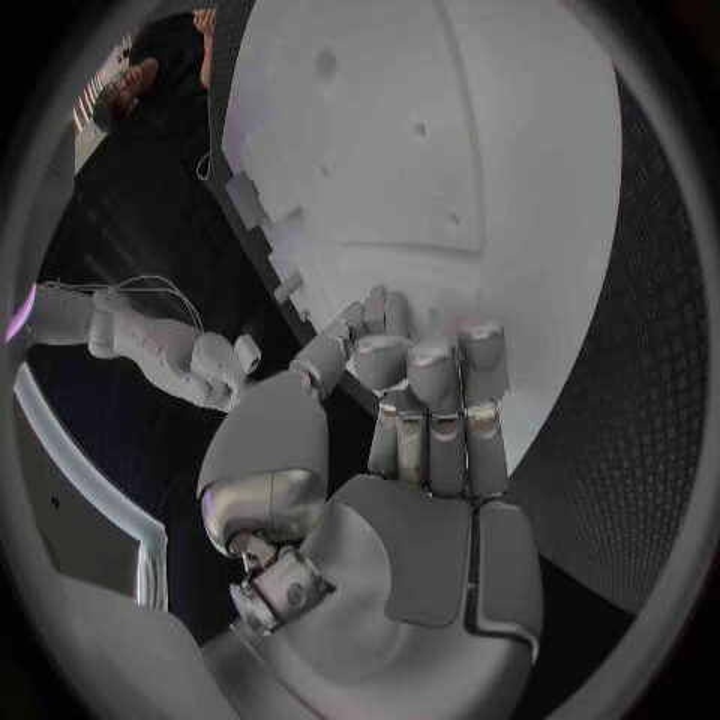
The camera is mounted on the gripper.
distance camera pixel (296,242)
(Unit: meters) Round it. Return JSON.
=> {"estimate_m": 0.21}
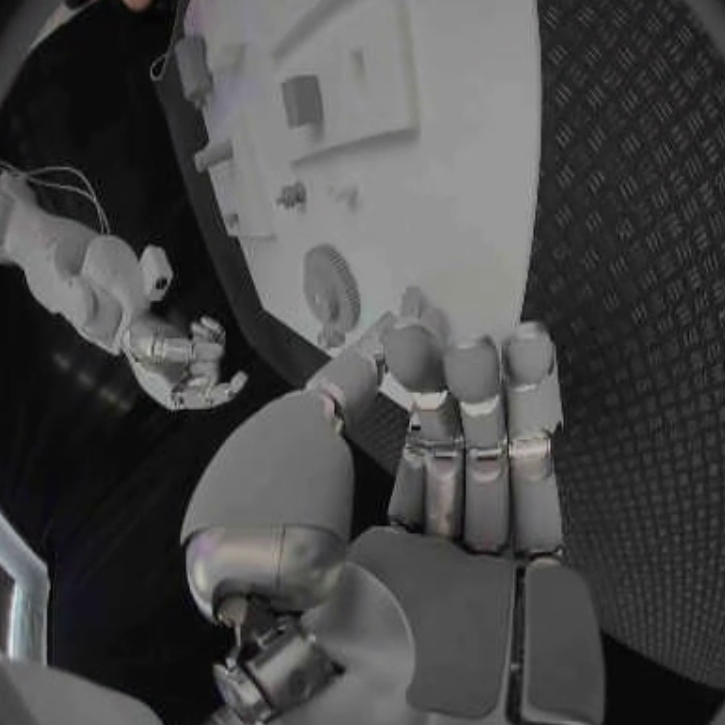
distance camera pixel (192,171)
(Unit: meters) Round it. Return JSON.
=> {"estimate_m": 0.40}
